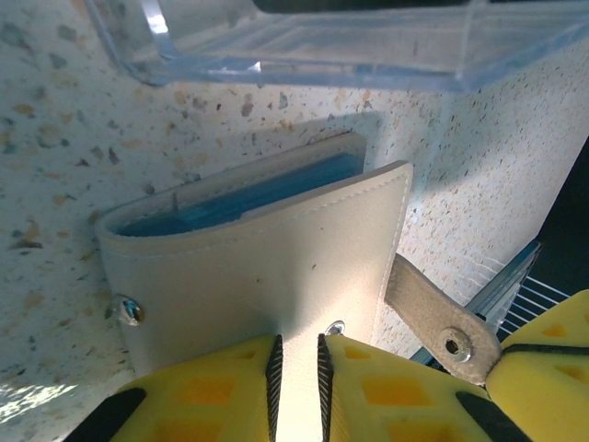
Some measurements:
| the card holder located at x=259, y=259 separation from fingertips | 3.3 cm |
